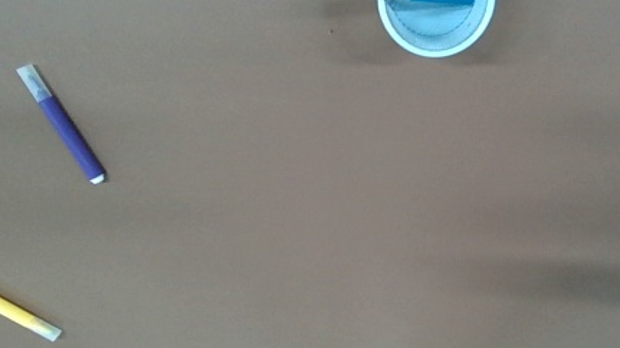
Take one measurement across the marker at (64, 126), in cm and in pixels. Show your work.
Actual size ≈ 13.5 cm
Endpoints: (24, 66), (101, 182)
Size in the image = √((101 − 24)² + (182 − 66)²) = 139 px
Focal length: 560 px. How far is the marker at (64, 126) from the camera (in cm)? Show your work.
Depth = focal length × actual size ÷ size in the image = 560 × 13.5 ÷ 139 = 54.4 cm
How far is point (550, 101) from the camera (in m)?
0.550
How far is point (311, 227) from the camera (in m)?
0.611
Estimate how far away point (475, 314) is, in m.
0.644
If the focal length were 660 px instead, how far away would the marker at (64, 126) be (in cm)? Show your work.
Depth = focal length × actual size ÷ size in the image = 660 × 13.5 ÷ 139 = 64.1 cm
